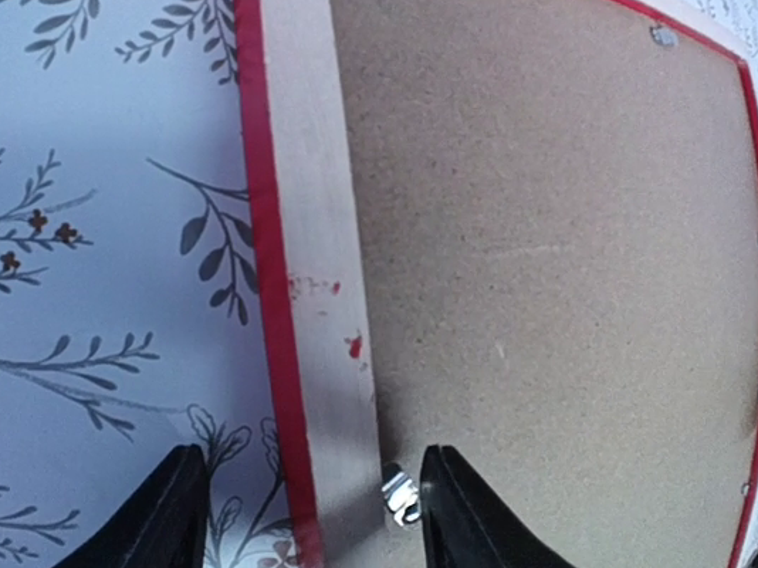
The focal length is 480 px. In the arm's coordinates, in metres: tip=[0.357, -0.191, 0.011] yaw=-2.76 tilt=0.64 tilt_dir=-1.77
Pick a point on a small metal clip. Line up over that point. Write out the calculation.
Small metal clip: at (399, 490)
Where the gripper would land: (312, 468)
Gap right in the image: about 0.025 m
Gap up in the image: about -0.012 m
Image right, in the arm's axes = (cos(yaw), sin(yaw)) = (cos(-2.76), sin(-2.76)) = (-0.928, -0.372)
Image up, in the arm's axes = (-sin(yaw), cos(yaw)) = (0.372, -0.928)
Move = gap right * image right + gap up * image up = 0.025 * (-0.928, -0.372) + (-0.012) * (0.372, -0.928) = (-0.028, 0.002) m
New position = tip + move = (0.357, -0.191) + (-0.028, 0.002) = (0.329, -0.189) m
Distance to move = sqrt((-0.028)^2 + 0.002^2) = 0.028 m
Lined up to begin with (within 0.02 m)? 0.028 >= 0.02, so no
